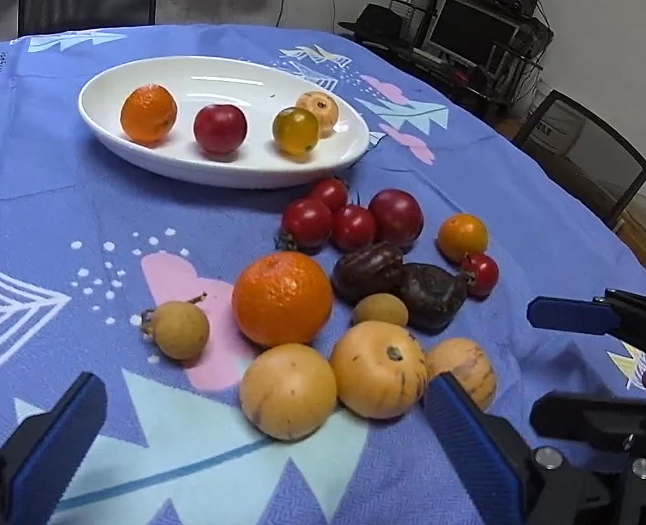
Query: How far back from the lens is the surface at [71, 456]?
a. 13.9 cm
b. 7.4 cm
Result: b
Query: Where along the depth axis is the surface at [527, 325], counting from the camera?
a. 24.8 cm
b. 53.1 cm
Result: a
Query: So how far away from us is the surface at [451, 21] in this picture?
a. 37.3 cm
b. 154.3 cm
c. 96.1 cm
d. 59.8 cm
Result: b
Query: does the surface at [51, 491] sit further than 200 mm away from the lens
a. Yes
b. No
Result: b
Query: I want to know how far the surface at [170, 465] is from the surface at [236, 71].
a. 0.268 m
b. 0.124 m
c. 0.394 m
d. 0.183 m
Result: c
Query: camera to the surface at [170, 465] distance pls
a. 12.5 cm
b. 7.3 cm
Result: a
